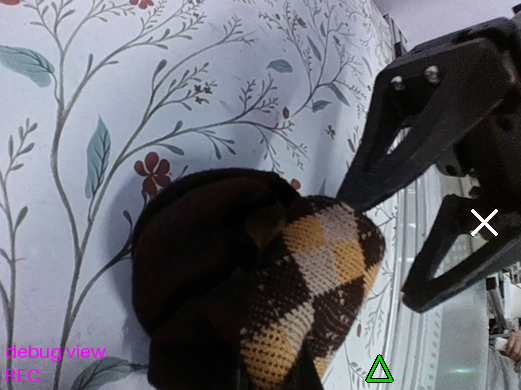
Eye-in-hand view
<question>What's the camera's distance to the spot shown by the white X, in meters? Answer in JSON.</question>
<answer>{"answer_m": 0.127}</answer>
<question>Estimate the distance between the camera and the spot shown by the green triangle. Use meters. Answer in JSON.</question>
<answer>{"answer_m": 0.177}</answer>
